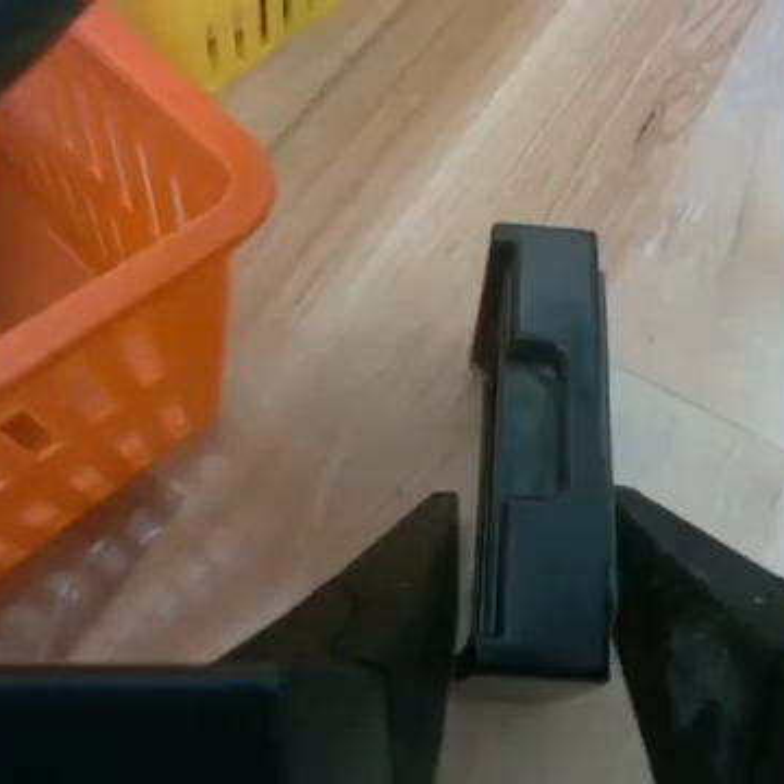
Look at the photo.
The orange basket at <55, 327> is how far from the flat bar at <545, 501>? Roughly 5.6 centimeters in a straight line.
Tell me how far into the scene the orange basket at <55, 327> sits, measured from the camera. About 6.9 centimeters from the camera.
What distance separates the flat bar at <545, 501> from the camera? Close to 8.5 centimeters.
Planning a pinch grasp on the flat bar at <545, 501>: how wide is it? My estimate is 1.6 centimeters.
